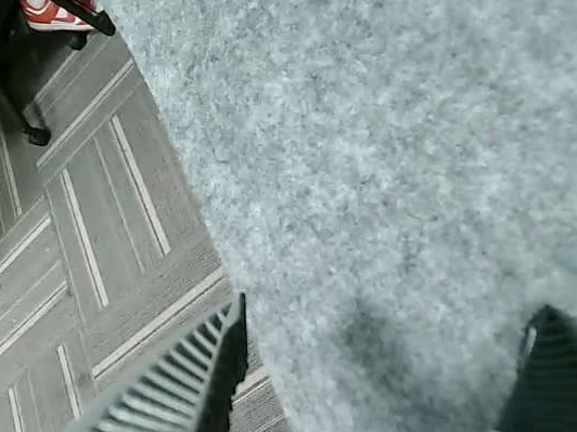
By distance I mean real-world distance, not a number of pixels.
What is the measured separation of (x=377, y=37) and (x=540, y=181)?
0.08 metres

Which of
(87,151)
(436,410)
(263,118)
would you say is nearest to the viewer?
(436,410)

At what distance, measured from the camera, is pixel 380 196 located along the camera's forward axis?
0.17 m

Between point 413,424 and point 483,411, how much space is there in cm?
2.0

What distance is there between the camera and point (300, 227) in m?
0.18

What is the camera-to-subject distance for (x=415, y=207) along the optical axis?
0.530ft

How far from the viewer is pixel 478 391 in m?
0.14

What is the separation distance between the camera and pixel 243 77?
0.21m

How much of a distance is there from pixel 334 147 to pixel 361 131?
11 mm

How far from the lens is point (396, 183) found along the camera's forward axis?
167mm

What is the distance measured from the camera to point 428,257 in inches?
6.12

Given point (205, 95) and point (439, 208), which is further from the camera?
point (205, 95)

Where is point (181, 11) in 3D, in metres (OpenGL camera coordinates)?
(-0.052, 0.101, -0.244)

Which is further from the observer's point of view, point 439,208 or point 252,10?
point 252,10

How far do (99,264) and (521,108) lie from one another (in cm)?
124.2

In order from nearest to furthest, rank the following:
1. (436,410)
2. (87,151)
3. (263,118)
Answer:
(436,410)
(263,118)
(87,151)

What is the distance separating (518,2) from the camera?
0.16m

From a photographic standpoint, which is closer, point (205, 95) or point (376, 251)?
point (376, 251)

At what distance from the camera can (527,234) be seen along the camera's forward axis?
0.472ft

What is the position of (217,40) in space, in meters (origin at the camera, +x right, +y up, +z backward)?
(-0.033, 0.081, -0.228)

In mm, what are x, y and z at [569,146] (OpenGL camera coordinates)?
(80, 20, -141)

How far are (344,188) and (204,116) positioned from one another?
8.1 cm

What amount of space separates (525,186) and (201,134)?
0.439 feet
